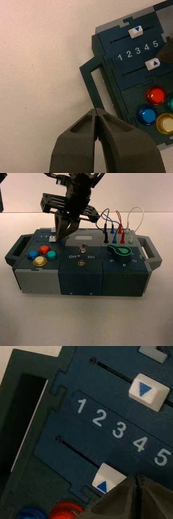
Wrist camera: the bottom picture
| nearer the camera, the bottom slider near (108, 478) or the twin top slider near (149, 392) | The twin top slider |
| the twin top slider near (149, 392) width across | 0.014m |
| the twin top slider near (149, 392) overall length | 0.019m |
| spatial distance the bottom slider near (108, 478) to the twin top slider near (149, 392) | 0.058m |
